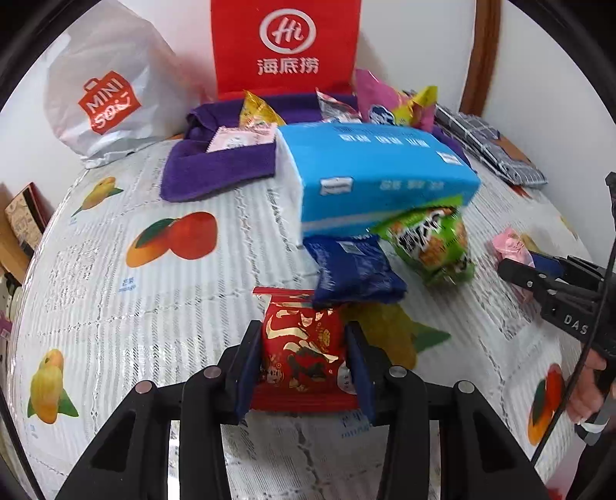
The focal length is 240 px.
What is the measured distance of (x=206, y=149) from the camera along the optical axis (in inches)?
8.66

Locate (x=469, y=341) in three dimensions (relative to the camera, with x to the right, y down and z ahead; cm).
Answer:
(10.8, 4.8, 12.0)

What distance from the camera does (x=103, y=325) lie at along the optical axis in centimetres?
11.7

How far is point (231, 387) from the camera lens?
0.07m

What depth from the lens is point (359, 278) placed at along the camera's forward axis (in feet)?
0.37

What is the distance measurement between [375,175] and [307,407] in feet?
0.42

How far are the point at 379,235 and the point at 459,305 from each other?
78mm

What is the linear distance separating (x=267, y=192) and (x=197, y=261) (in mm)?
87

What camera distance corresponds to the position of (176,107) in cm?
25.7

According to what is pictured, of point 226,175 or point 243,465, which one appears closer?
point 243,465

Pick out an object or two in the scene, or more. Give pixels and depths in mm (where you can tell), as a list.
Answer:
- red paper bag (287, 46)
- white Miniso bag (103, 103)
- dark blue packet (355, 271): 118 mm
- blue tissue pack (369, 177): 126 mm
- green packet (431, 242): 125 mm
- red snack packet (302, 348): 96 mm

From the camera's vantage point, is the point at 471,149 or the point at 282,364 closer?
the point at 282,364

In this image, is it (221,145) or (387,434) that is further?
(221,145)

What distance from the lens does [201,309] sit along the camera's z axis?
0.13 m

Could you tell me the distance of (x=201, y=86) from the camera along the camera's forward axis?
29.0cm

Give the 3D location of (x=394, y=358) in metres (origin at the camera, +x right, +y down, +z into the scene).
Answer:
(0.050, 0.050, 0.117)

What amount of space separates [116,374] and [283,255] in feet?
0.46

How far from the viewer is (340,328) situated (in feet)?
0.35
